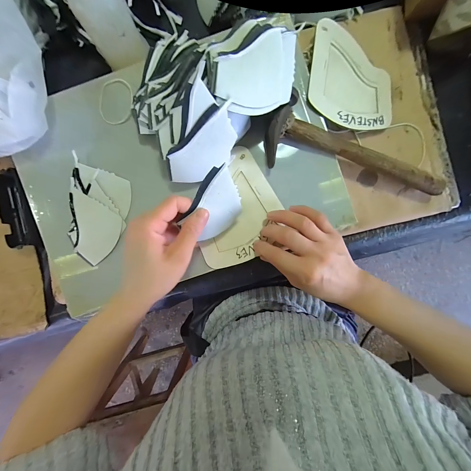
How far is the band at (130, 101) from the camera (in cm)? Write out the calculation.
Edges: (116, 78), (116, 125)
Real size ≈ 6.2 cm
Size in the image = 125 - 78 = 47 px
Focal length ≈ 210 px
Distance from the camera = focal length × real size / size in the image = 210 × 6.2 / 47 = 27.7 cm
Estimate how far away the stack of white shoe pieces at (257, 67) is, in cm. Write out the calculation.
Edges: (252, 19), (252, 116)
Real size ≈ 10.3 cm
Size in the image = 116 - 19 = 97 px
Distance from the camera = focal length × real size / size in the image = 210 × 10.3 / 97 = 22.3 cm
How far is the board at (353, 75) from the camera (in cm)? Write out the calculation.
Edges: (337, 22), (337, 125)
Real size ≈ 13.5 cm
Size in the image = 125 - 22 = 103 px
Distance from the camera = focal length × real size / size in the image = 210 × 13.5 / 103 = 27.5 cm
